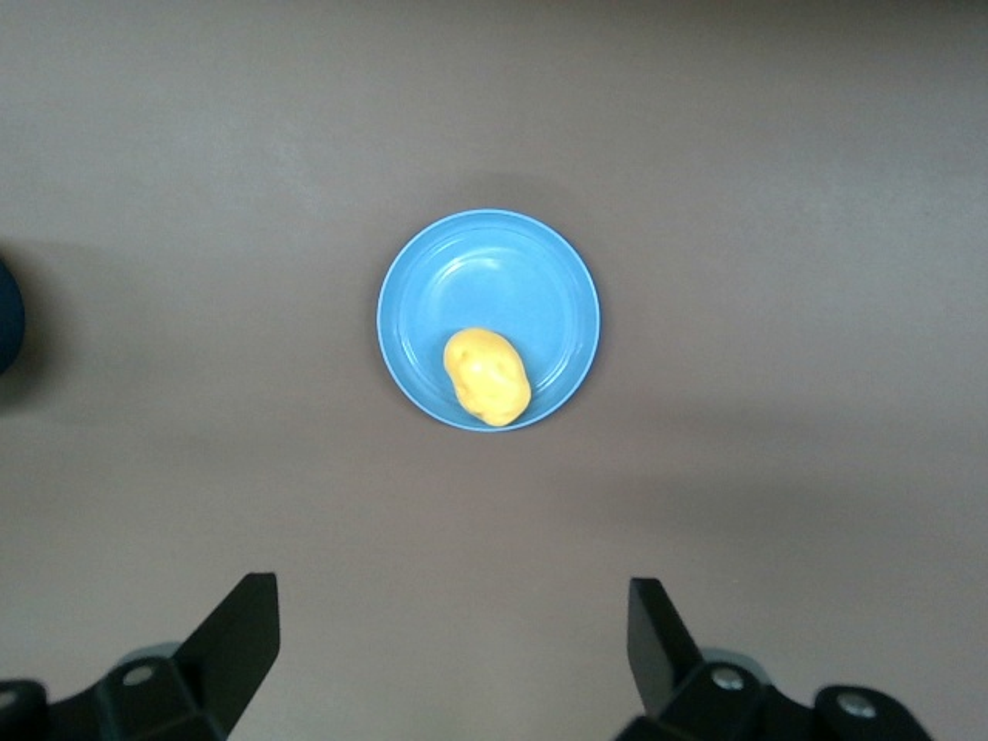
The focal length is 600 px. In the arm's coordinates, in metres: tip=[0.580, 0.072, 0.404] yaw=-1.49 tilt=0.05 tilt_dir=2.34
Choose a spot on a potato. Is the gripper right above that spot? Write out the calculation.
Potato: pixel (487, 375)
Spot straight below the gripper: (498, 378)
Error right in the picture: about -0.010 m
Error up in the picture: about 0.003 m
Picture right, in the arm's axes = (cos(yaw), sin(yaw)) = (cos(-1.49), sin(-1.49)) = (0.081, -0.997)
Picture up, in the arm's axes = (-sin(yaw), cos(yaw)) = (0.997, 0.081)
Move = error right * picture right + error up * picture up = -0.010 * (0.081, -0.997) + 0.003 * (0.997, 0.081) = (0.002, 0.010) m
Goal = tip + move = (0.580, 0.072) + (0.002, 0.010) = (0.582, 0.082) m
Distance to move = sqrt(0.002^2 + 0.010^2) = 0.010 m
Lined up (within 0.02 m)? 0.010 < 0.02, so yes
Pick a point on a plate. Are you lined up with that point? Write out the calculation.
Plate: pixel (494, 270)
Spot straight below the gripper: (498, 378)
Error right in the picture: about -0.002 m
Error up in the picture: about 0.094 m
Picture right, in the arm's axes = (cos(yaw), sin(yaw)) = (cos(-1.49), sin(-1.49)) = (0.081, -0.997)
Picture up, in the arm's axes = (-sin(yaw), cos(yaw)) = (0.997, 0.081)
Move = error right * picture right + error up * picture up = -0.002 * (0.081, -0.997) + 0.094 * (0.997, 0.081) = (0.094, 0.010) m
Goal = tip + move = (0.580, 0.072) + (0.094, 0.010) = (0.674, 0.082) m
Distance to move = sqrt(0.094^2 + 0.010^2) = 0.095 m
Lined up (within 0.02 m)? 0.095 >= 0.02, so no
